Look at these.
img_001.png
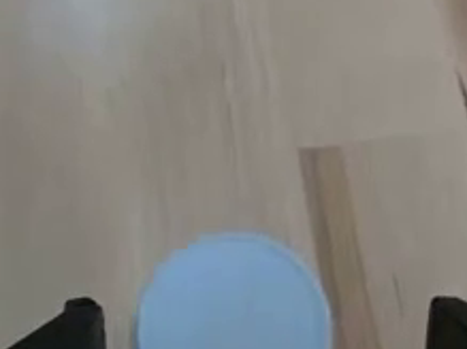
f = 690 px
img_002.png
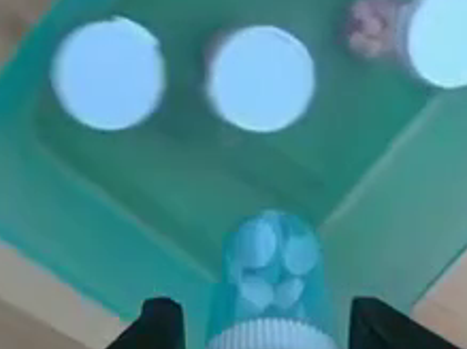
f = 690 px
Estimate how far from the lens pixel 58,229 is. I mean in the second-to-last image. 0.16m
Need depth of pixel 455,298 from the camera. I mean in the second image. 0.27m
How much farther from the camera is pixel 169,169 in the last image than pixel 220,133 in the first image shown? 0.08m
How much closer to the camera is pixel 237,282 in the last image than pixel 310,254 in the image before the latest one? 0.02m
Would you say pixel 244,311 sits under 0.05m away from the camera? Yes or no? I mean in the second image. no
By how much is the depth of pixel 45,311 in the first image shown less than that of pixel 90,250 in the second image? 0.10m
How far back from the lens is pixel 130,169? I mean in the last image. 0.24m
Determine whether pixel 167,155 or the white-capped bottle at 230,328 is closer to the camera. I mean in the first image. the white-capped bottle at 230,328
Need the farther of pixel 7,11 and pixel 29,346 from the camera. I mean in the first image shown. pixel 7,11
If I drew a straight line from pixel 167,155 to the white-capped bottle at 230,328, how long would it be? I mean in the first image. 0.08m
